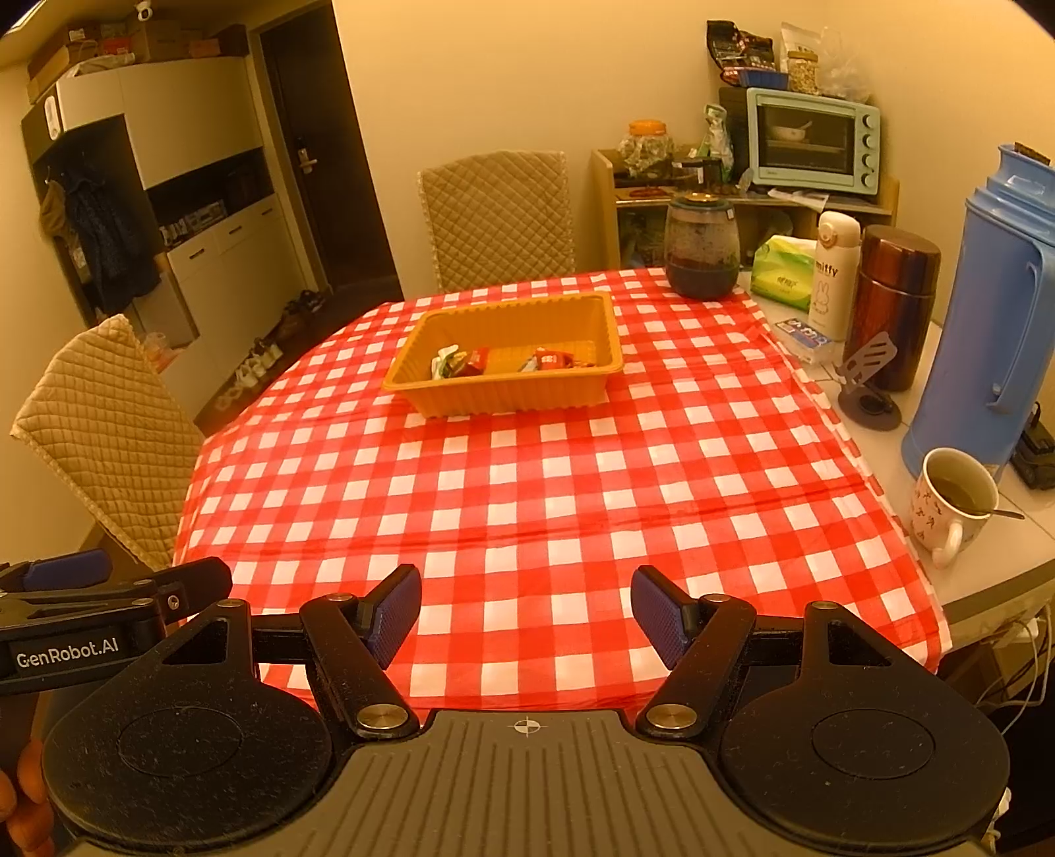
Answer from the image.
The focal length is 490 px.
Input: From the camera, how far is the white bottle? Answer in centimetres.
Output: 55
Input: From the camera, how far is the tissue pack? Answer in centimetres.
Output: 69
Input: From the camera, how far is the brown flask? Answer in centimetres.
Output: 45
Input: From the camera, how far is the orange plastic tray? Answer in centimetres.
Output: 56
Input: From the camera, how far is the red-and-white checked tablecloth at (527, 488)? Answer in centimetres.
Output: 48
